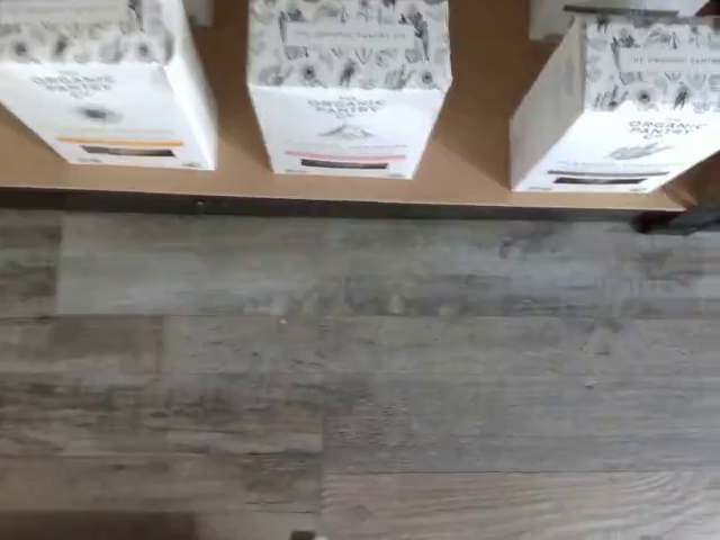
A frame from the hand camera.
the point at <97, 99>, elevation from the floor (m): 0.203
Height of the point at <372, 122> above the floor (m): 0.202
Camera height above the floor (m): 0.632
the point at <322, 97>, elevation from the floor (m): 0.239
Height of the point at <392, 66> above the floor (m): 0.252
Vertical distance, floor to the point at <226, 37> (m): 0.069
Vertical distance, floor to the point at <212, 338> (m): 0.000
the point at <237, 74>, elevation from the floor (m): 0.070
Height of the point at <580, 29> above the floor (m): 0.254
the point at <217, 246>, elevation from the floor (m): 0.000
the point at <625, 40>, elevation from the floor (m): 0.259
